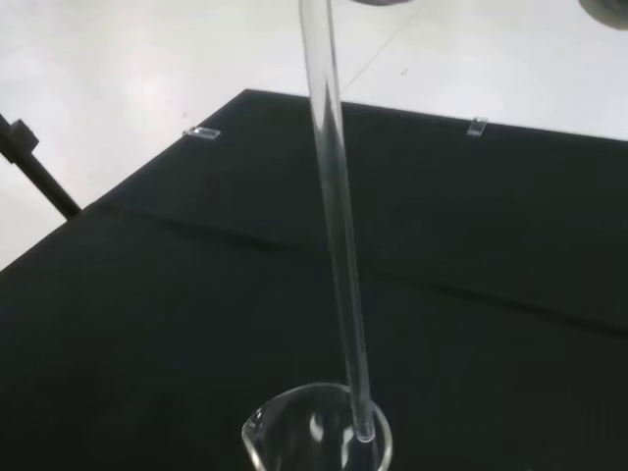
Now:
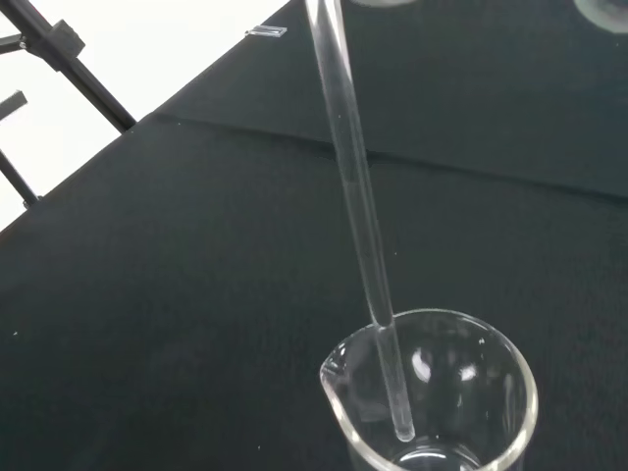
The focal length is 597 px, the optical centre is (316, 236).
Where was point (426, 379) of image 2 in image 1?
[319, 438]
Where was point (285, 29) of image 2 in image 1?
[218, 132]
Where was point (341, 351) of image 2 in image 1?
[258, 415]
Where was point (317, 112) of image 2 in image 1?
[244, 210]
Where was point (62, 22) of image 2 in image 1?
[19, 121]
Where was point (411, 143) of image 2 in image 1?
[321, 242]
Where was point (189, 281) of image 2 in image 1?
[129, 356]
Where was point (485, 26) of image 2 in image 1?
[385, 143]
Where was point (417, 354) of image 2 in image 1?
[313, 419]
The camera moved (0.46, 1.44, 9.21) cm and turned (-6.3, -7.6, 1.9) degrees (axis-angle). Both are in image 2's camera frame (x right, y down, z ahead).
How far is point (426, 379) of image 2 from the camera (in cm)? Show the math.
Same point in image 1: (319, 438)
Lens distortion: small
Without the rotation = (319, 438) rotated by (6.3, 7.6, -1.9) degrees = (403, 367)
Shift in x = 403 − 426 = -23 px
Pixels from centre = 403 − 316 = 87 px
Depth = (focal length × move right − pixels from centre × move ahead) ÷ shift = (597 × 0.46 − 87 × 9.21) ÷ (-23) = (274.62 − 801.27) ÷ (-23) = -526.65 ÷ (-23) = 22.9 cm
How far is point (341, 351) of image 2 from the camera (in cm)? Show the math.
Same point in image 1: (258, 415)
Lens distortion: small
Without the rotation = (258, 415) rotated by (6.3, 7.6, -1.9) degrees = (343, 345)
Shift in y = 345 − 351 = -6 px, too small to triangulate
Depth by eye ≈ 22.5 cm
